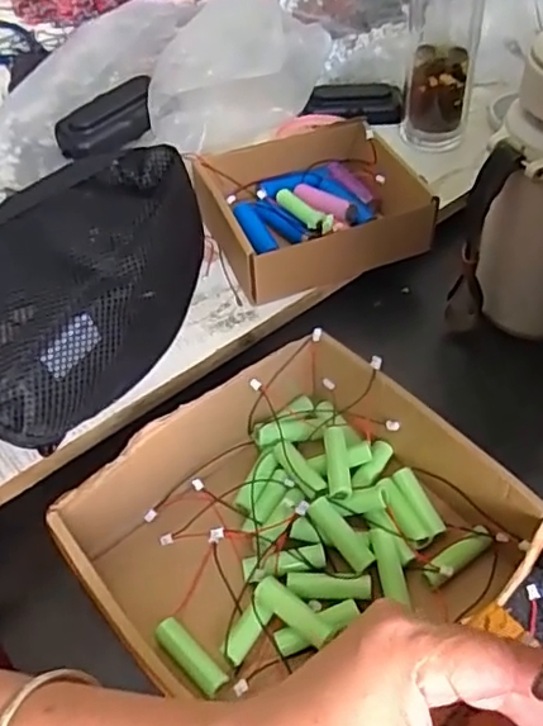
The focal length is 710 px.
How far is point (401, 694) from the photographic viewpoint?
0.228 m

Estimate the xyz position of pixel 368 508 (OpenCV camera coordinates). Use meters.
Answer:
(0.061, 0.089, 0.437)

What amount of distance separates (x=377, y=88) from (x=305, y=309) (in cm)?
30.5

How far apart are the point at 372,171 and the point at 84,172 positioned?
9.31 inches

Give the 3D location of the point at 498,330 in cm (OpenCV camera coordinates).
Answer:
(17.9, -2.6, 54.5)

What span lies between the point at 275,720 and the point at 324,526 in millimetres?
196

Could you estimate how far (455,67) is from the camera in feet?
2.051

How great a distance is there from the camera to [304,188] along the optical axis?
24.19 inches

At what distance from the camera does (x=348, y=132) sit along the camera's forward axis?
2.007 feet

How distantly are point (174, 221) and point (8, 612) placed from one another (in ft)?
0.917

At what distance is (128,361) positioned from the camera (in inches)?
18.74

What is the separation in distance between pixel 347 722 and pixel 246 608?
0.183m

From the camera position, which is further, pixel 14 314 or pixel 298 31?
pixel 298 31

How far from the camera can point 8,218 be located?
0.491m

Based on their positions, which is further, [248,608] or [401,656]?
[248,608]

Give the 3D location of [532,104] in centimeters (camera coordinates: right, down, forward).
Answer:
(16.5, -16.4, 43.2)

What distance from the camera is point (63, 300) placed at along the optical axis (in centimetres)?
46.6

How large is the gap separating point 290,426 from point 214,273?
161 millimetres

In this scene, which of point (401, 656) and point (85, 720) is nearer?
point (401, 656)

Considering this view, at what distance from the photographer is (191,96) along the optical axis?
57.7 cm

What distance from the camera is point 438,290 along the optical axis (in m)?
0.603

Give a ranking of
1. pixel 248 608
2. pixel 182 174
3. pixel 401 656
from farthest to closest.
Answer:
pixel 182 174
pixel 248 608
pixel 401 656

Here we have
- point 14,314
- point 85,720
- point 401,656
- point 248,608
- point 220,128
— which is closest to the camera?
point 401,656
